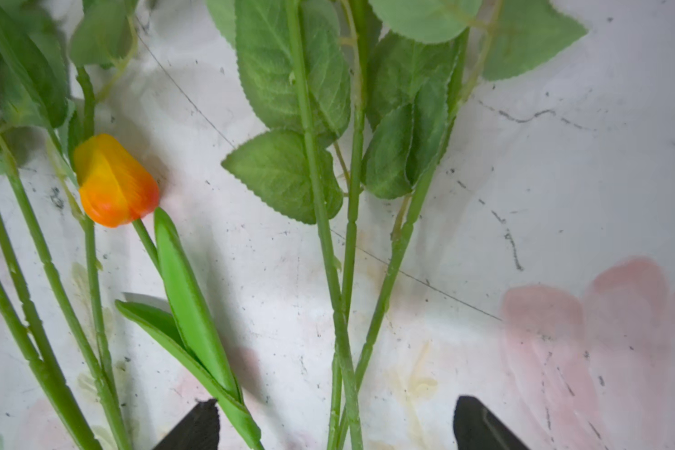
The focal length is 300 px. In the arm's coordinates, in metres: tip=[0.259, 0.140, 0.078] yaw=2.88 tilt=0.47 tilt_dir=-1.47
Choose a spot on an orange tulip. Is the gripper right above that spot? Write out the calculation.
Orange tulip: pixel (118, 190)
Going straight down, the gripper lands at: (358, 342)
Error right in the picture: about -0.116 m
Error up in the picture: about 0.074 m
Picture right, in the arm's axes = (cos(yaw), sin(yaw)) = (cos(2.88), sin(2.88)) = (-0.966, 0.259)
Picture up, in the arm's axes = (-sin(yaw), cos(yaw)) = (-0.259, -0.966)
Move = error right * picture right + error up * picture up = -0.116 * (-0.966, 0.259) + 0.074 * (-0.259, -0.966) = (0.093, -0.102) m
Goal = tip + move = (0.259, 0.140) + (0.093, -0.102) = (0.352, 0.038) m
Distance to move = sqrt(0.093^2 + (-0.102)^2) = 0.138 m
Lined up (within 0.02 m)? 0.138 >= 0.02, so no
